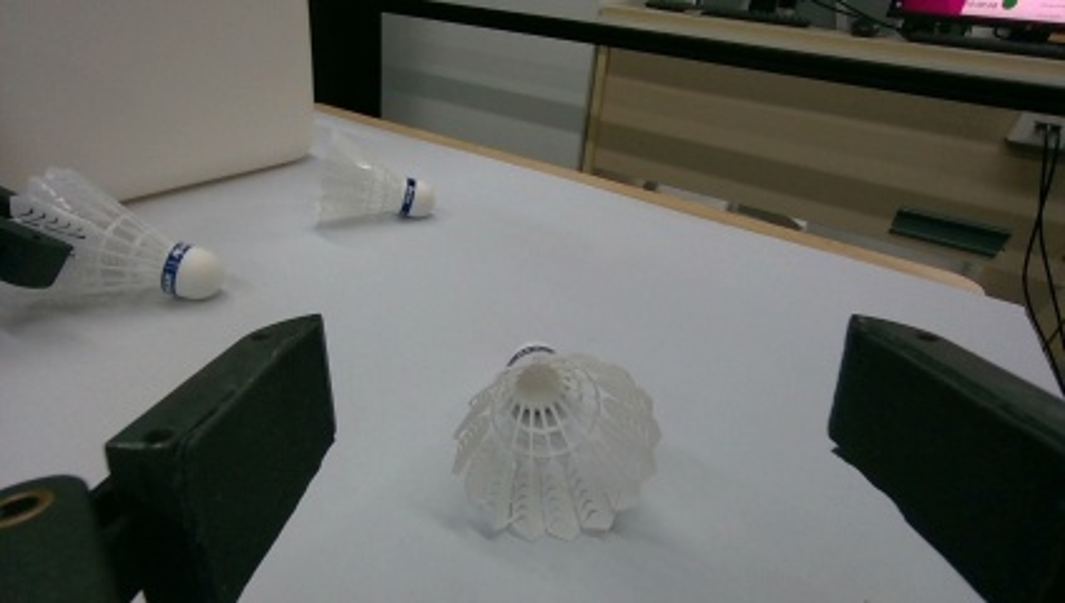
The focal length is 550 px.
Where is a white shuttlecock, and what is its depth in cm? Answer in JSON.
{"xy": [556, 435], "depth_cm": 21.0}
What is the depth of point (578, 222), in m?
0.411
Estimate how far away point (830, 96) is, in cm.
123.6
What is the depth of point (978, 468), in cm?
6.8
